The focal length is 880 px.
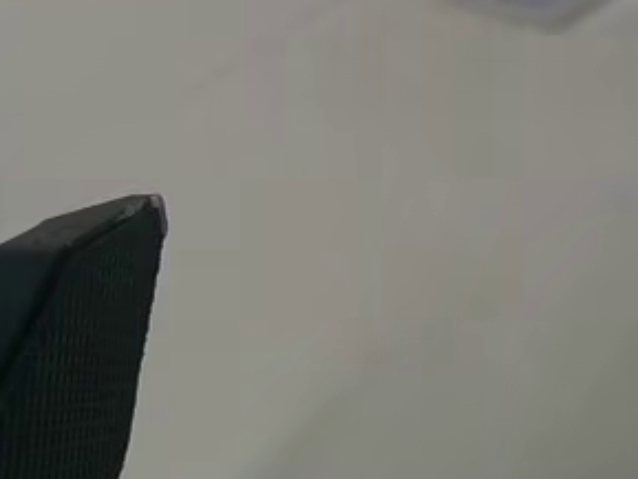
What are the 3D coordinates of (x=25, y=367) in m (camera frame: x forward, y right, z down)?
(0.069, -0.022, 0.010)

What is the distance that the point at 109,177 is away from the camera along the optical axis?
30.2cm

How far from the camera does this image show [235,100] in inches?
12.98

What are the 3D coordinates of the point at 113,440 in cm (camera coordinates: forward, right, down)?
(8.8, -2.0, 1.9)

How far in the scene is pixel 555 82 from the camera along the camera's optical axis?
318 mm

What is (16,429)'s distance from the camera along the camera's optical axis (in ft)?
0.223

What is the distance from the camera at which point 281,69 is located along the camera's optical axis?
344 mm

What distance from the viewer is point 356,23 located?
36.5 centimetres

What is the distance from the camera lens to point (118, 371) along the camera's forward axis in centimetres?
8.9

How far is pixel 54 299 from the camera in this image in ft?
0.242

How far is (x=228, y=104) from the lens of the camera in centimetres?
32.9
